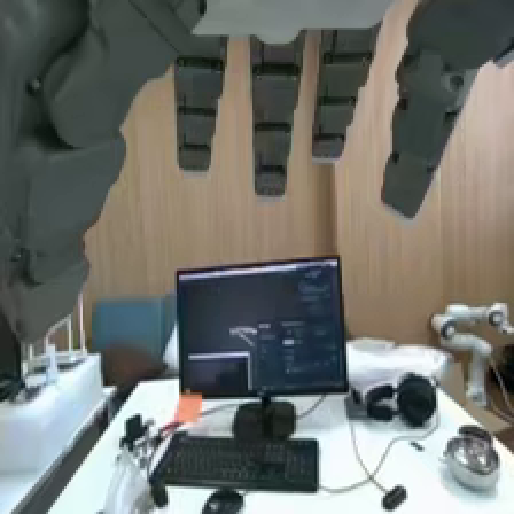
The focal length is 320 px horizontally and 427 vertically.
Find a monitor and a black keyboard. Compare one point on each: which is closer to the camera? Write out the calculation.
Monitor: pixel (274, 329), depth ≈ 100.4 cm
Black keyboard: pixel (290, 466), depth ≈ 81.9 cm
Depths: 81.9 < 100.4
Closer to the camera: black keyboard
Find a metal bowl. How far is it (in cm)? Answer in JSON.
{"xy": [471, 462], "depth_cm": 73.8}
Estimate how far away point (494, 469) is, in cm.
71.9
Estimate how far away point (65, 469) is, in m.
1.038
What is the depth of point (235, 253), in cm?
268.1
